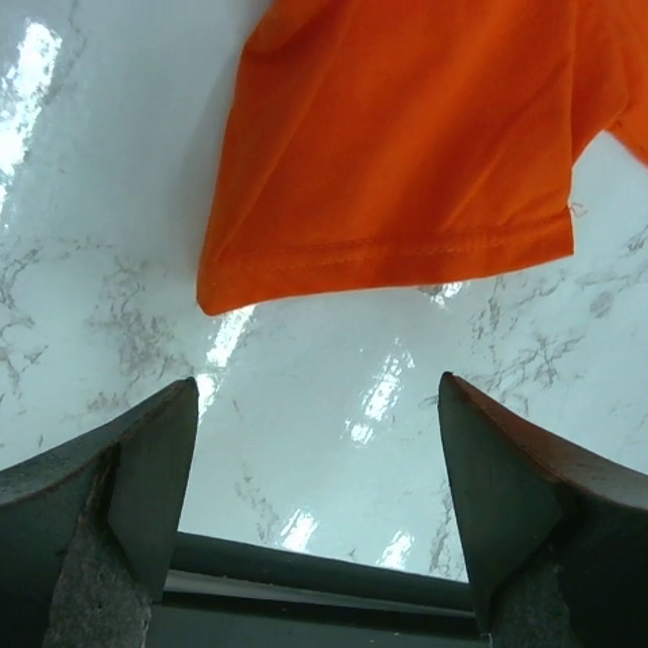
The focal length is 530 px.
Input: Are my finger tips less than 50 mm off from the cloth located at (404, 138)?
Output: no
